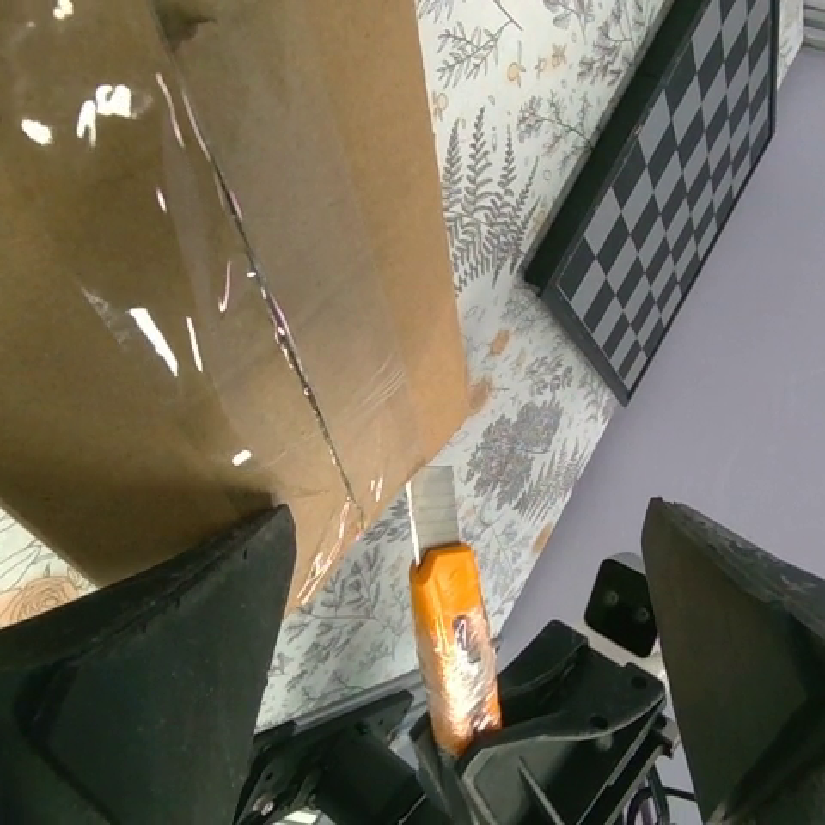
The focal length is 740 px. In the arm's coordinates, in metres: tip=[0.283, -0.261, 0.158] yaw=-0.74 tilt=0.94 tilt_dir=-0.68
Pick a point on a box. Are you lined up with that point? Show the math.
Box: pixel (90, 210)
Going straight down, the gripper lands at: (360, 453)
Offset right in the image ≈ -0.035 m
Offset up in the image ≈ 0.077 m
Image right, in the arm's axes = (cos(yaw), sin(yaw)) = (cos(-0.74), sin(-0.74)) = (0.738, -0.674)
Image up, in the arm's axes = (-sin(yaw), cos(yaw)) = (0.674, 0.738)
Move = offset right × image right + offset up × image up = -0.035 × (0.738, -0.674) + 0.077 × (0.674, 0.738) = (0.026, 0.080) m
New position = tip + move = (0.283, -0.261) + (0.026, 0.080) = (0.309, -0.181) m
Length of the move = √(0.026² + 0.080²) = 0.084 m
Lined up (within 0.02 m)? 0.084 ≥ 0.02, so no
